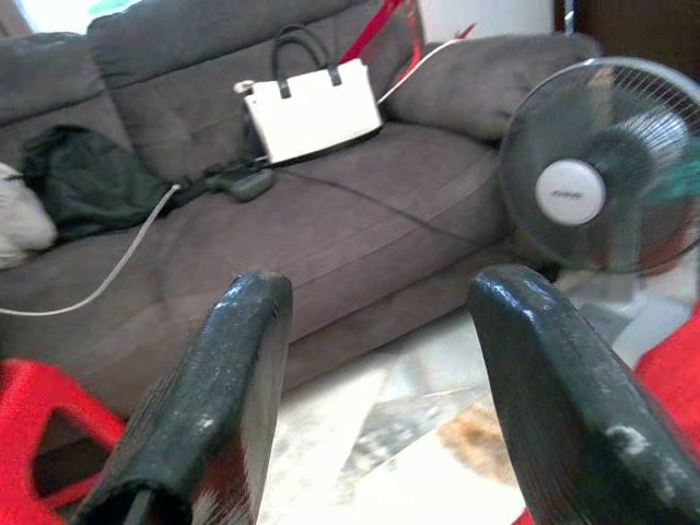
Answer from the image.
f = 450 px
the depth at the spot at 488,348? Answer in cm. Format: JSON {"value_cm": 9.6}
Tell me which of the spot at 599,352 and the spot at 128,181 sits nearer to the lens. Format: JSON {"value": "spot at 599,352"}
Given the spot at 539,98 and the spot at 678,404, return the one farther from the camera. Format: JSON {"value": "spot at 539,98"}
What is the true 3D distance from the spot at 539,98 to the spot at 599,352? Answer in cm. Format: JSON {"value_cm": 75.9}
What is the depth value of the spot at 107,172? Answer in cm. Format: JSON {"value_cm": 104.1}
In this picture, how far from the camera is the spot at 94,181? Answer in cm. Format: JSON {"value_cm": 103.1}
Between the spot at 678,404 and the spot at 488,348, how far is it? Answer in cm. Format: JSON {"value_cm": 45.4}
